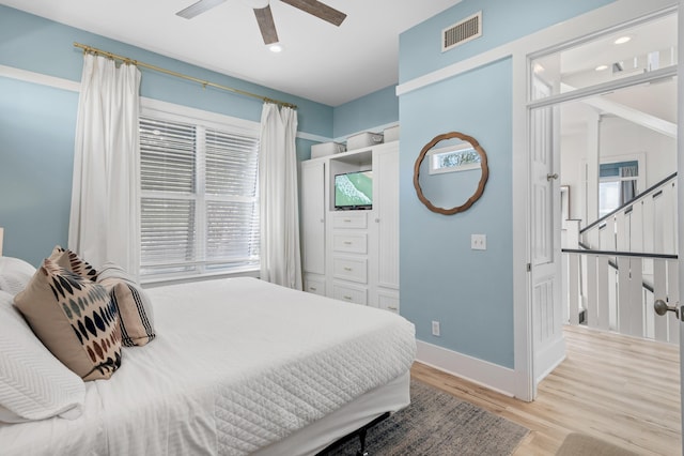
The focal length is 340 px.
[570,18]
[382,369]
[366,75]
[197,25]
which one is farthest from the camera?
[366,75]

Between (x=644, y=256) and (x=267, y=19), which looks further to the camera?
(x=644, y=256)

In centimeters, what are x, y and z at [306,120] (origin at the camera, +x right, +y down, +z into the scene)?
(-48, -145, 454)

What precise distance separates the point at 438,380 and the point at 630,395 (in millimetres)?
1237

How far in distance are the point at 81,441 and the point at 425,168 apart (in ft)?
8.69

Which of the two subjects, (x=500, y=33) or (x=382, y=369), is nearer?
(x=382, y=369)

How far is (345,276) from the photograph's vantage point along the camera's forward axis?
3855 millimetres

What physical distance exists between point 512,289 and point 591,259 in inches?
83.2

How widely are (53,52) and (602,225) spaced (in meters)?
6.74

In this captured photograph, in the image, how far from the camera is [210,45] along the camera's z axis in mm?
3184

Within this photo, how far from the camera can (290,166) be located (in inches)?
166

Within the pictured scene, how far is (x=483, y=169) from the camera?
245cm

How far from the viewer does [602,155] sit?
6.27 m

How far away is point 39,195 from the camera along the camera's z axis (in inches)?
106

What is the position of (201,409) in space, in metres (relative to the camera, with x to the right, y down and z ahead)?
(-0.44, 0.57, 1.06)

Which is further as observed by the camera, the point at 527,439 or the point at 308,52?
the point at 308,52

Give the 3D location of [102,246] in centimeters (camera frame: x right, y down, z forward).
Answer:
(-206, 16, 288)

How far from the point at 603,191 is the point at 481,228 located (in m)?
5.68

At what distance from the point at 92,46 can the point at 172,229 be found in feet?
5.70

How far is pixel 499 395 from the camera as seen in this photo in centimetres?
231

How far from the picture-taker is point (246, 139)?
400 centimetres

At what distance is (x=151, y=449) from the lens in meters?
0.96

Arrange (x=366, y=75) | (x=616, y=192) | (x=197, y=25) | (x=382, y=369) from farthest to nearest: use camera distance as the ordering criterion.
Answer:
1. (x=616, y=192)
2. (x=366, y=75)
3. (x=197, y=25)
4. (x=382, y=369)
